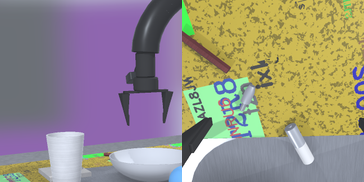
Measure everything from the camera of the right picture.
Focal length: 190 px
- distance from camera to the plug near [247, 96], in m?
- Approximately 0.20 meters.
- distance camera the spot at pixel [266, 29]
Use m.
- Approximately 0.18 meters.
- Give me the range from the camera to the battery near [299, 143]. Use m.
- Approximately 0.21 meters.
- What's the range from the camera to the spot at pixel [285, 138], in m?
- Approximately 0.22 meters.
